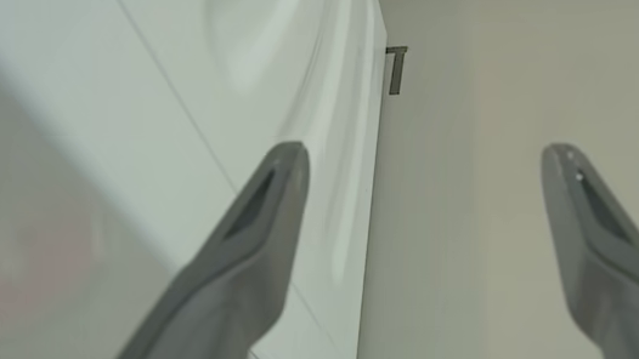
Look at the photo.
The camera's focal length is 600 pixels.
[request] Is pixel (10, 348) nearer than 20 cm to the camera or not?
[reply] No.
[request] Let me know the depth of pixel (355, 63). [cm] Round it. Digits only.
[reply] 48
[request] Estimate the true distance between pixel (72, 73) and pixel (355, 63). [cm] Round it. Digits only.
[reply] 33
[request] Is the distance from the camera to pixel (164, 174) greater than the distance to pixel (216, 347)?
[reply] Yes.
[request] camera to pixel (525, 347) distance pls
[cm] Round it. Digits only.
[reply] 42
[request] Looking at this photo, what's the depth of pixel (241, 96) (cm)? Round it. Digits only.
[reply] 27
[request] How far away from the viewer does pixel (72, 73) sit (cm)? Round it. Digits only.
[reply] 17
